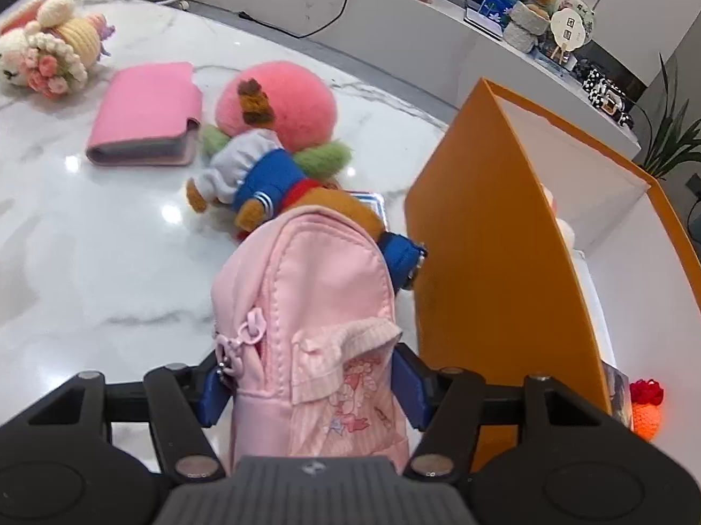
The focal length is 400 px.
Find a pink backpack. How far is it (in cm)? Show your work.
Position in the image: (303, 300)
Edge pixels: (216, 346), (399, 335)
Span in the image = sqrt((399 - 216)^2 + (346 - 335)^2) = 183 px
Physical span ≈ 5.7 cm
Distance = focal length * physical span / span in the image = 400 * 5.7 / 183 = 12.5 cm
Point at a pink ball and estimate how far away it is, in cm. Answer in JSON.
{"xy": [303, 104], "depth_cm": 23.5}
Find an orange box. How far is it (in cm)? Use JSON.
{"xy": [508, 307], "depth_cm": 16.2}
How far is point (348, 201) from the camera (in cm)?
20.2
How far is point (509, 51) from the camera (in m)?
1.10
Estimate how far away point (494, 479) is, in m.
0.05
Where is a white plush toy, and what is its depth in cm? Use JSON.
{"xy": [44, 48], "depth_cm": 21.9}
